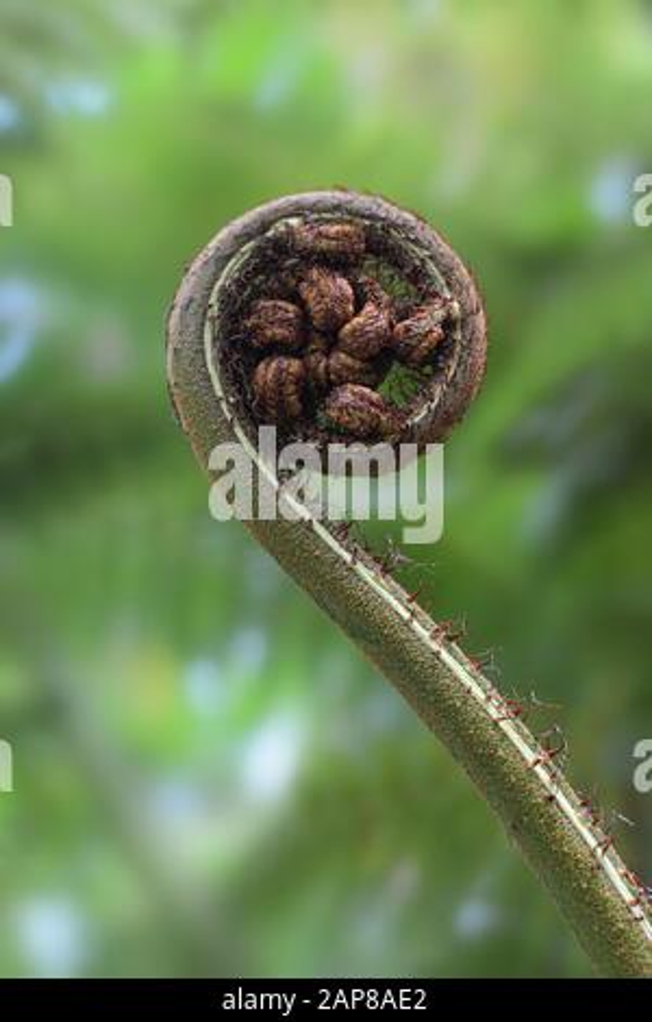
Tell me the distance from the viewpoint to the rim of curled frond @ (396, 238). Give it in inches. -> 16.9 inches.
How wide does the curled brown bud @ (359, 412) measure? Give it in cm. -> 0.9 centimetres.
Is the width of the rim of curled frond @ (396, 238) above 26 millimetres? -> Yes.
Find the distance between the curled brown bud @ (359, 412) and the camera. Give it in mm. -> 426 millimetres.
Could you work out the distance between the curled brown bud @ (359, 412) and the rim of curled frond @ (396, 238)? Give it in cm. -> 3.3 centimetres.
